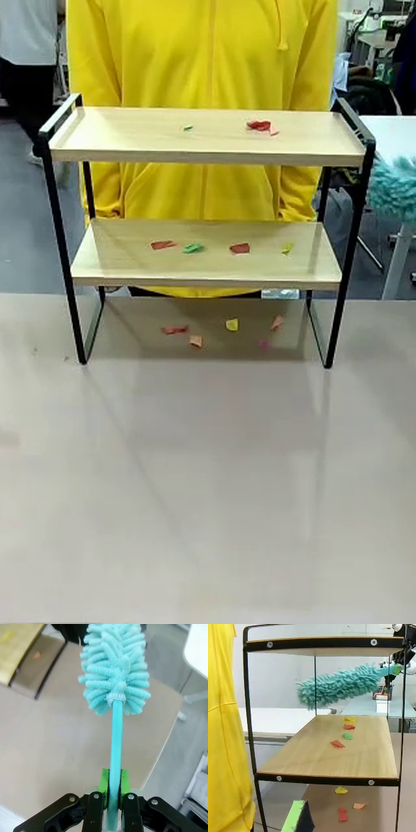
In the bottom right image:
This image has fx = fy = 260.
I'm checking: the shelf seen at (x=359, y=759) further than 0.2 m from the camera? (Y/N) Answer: Y
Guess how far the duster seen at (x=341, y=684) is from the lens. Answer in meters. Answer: Close to 0.79 m.
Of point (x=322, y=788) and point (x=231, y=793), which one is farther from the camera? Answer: That's point (x=322, y=788).
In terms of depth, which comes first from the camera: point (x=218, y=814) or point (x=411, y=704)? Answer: Point (x=218, y=814) is nearer the lens.
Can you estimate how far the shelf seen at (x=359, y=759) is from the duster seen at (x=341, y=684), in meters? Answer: Just about 0.44 m.
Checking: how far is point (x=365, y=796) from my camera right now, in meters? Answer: The camera is 0.59 m from point (x=365, y=796).
